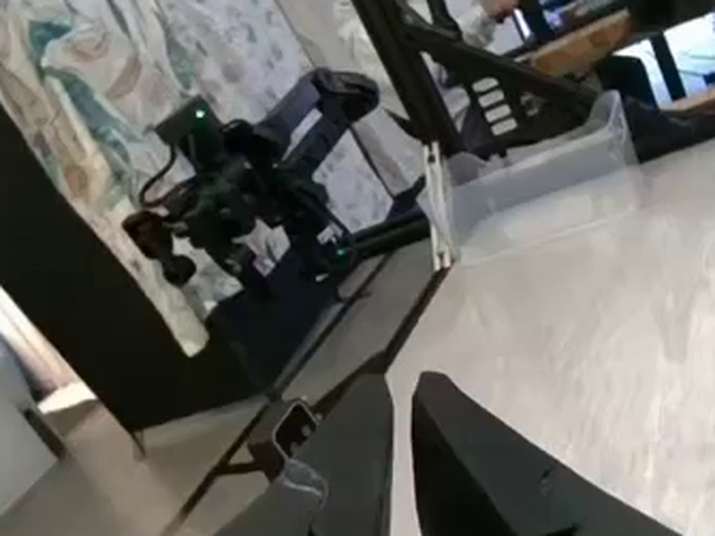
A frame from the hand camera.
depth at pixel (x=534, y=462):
7.6 centimetres
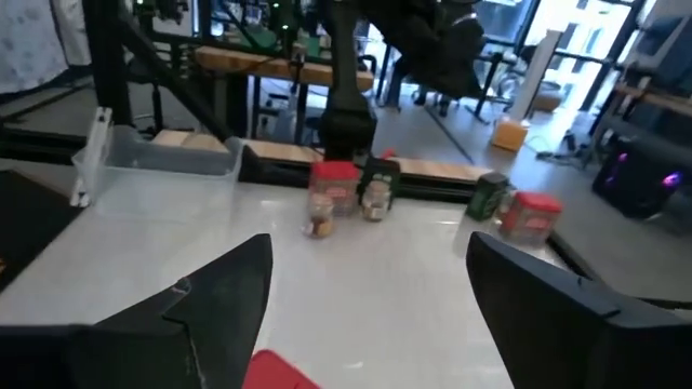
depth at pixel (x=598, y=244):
221.7 centimetres
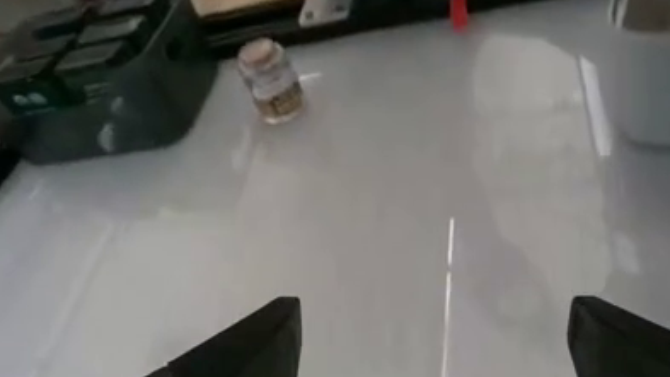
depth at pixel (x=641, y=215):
29.4 centimetres
